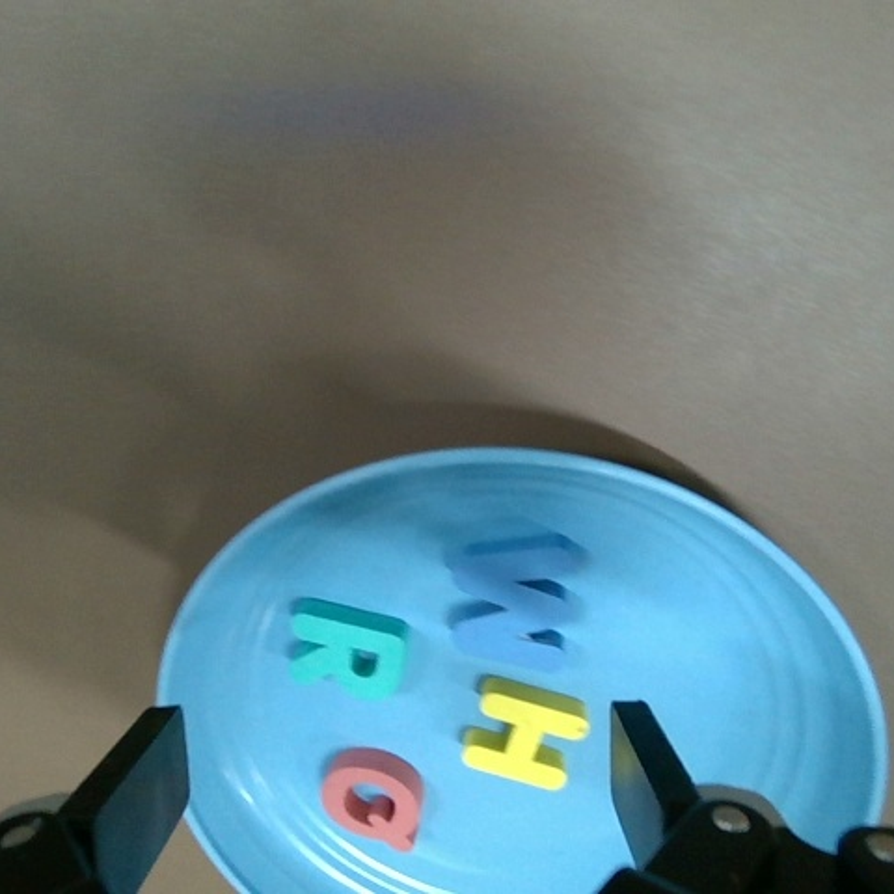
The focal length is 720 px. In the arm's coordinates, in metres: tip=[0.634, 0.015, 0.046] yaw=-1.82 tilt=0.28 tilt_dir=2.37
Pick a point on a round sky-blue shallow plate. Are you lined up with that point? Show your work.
Round sky-blue shallow plate: at (742, 634)
Where the gripper would land: (429, 605)
Error right in the image ≈ 0.086 m
Error up in the image ≈ -0.001 m
Image right, in the arm's axes = (cos(yaw), sin(yaw)) = (cos(-1.82), sin(-1.82)) = (-0.247, -0.969)
Image up, in the arm's axes = (-sin(yaw), cos(yaw)) = (0.969, -0.247)
Move = error right × image right + error up × image up = 0.086 × (-0.247, -0.969) + (-0.001) × (0.969, -0.247) = (-0.022, -0.083) m
Goal = tip + move = (0.634, 0.015) + (-0.022, -0.083) = (0.612, -0.068) m
Length of the move = √((-0.022)² + (-0.083)²) = 0.086 m
Lined up (within 0.02 m)? 0.086 ≥ 0.02, so no
